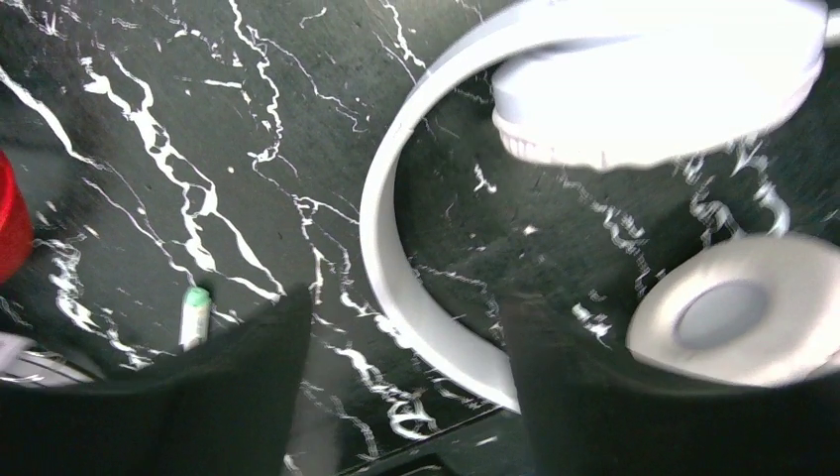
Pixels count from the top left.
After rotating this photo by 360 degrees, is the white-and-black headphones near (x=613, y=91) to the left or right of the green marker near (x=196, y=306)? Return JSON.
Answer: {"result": "right"}
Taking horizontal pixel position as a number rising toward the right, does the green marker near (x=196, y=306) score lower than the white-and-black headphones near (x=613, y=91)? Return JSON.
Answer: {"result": "yes"}
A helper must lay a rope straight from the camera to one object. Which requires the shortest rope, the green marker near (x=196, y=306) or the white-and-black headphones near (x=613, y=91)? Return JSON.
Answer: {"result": "the white-and-black headphones"}
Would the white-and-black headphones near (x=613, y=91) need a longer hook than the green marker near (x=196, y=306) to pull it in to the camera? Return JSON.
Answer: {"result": "no"}
